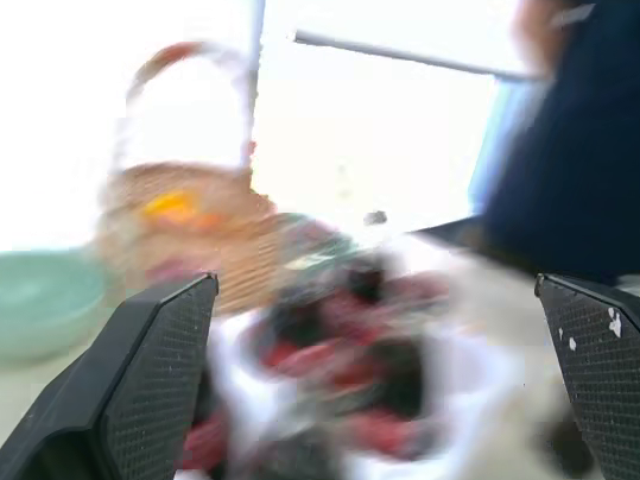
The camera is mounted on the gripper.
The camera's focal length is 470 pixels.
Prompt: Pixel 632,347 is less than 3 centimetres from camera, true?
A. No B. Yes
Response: A. No

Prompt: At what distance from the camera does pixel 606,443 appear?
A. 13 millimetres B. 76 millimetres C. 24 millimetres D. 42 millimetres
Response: B. 76 millimetres

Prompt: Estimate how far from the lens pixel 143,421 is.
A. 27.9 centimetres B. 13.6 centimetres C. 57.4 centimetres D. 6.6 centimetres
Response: D. 6.6 centimetres

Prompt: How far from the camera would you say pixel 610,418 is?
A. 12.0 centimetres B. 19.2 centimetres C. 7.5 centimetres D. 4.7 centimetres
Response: C. 7.5 centimetres

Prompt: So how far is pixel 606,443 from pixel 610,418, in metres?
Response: 0.005 metres.

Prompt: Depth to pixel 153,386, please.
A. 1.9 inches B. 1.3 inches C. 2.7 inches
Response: C. 2.7 inches

